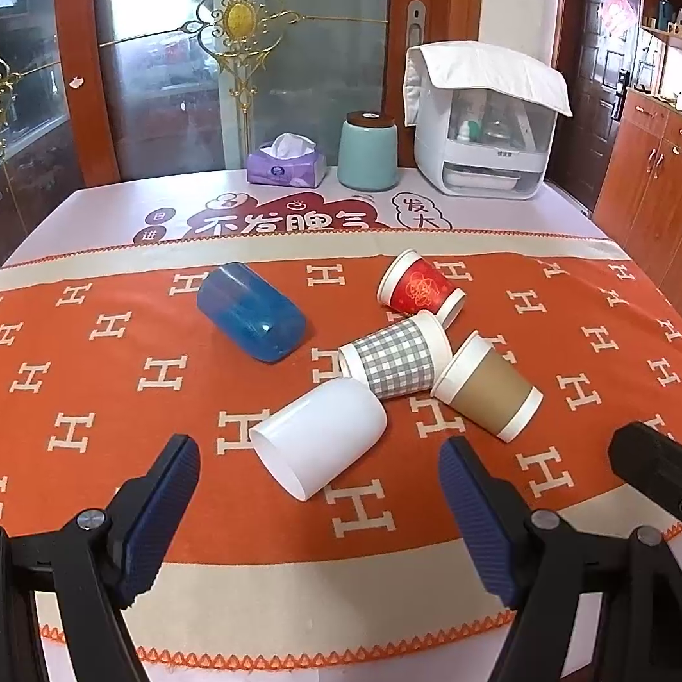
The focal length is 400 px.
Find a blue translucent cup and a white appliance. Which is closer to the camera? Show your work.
Blue translucent cup: at (250, 312), depth ≈ 37.4 cm
White appliance: at (484, 120), depth ≈ 61.7 cm
Depths: 37.4 < 61.7
Closer to the camera: blue translucent cup
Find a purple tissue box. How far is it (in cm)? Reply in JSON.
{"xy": [282, 166], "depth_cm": 68.8}
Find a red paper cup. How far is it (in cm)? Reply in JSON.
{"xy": [420, 290], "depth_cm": 40.0}
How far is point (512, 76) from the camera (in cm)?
53.2
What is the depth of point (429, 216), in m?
0.638
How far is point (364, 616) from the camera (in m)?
0.222
